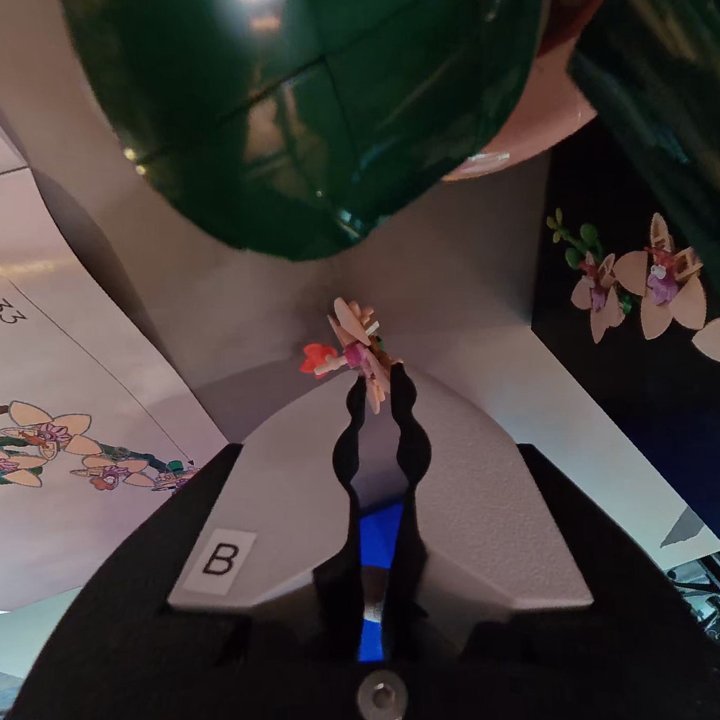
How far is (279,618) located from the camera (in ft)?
0.20

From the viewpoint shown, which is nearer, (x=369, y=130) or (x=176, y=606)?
(x=369, y=130)

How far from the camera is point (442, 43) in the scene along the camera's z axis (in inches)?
1.63

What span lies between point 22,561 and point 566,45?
296mm

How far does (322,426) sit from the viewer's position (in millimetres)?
99

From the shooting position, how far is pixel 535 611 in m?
0.06

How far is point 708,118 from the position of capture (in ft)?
0.14

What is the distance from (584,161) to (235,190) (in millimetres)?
134

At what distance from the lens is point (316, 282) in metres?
0.16

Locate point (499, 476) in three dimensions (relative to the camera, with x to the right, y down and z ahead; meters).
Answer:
(0.029, 0.024, 0.082)

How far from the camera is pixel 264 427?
99 mm

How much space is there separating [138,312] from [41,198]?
4.0cm

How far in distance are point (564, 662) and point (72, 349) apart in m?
0.17

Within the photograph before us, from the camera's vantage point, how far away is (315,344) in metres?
0.16

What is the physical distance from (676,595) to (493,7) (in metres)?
0.08

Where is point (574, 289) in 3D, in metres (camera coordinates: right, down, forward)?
(0.078, -0.024, 0.151)

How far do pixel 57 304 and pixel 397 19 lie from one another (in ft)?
0.49

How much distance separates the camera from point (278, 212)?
0.04 metres

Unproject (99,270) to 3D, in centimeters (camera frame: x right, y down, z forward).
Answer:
(-8.2, -2.7, 14.4)
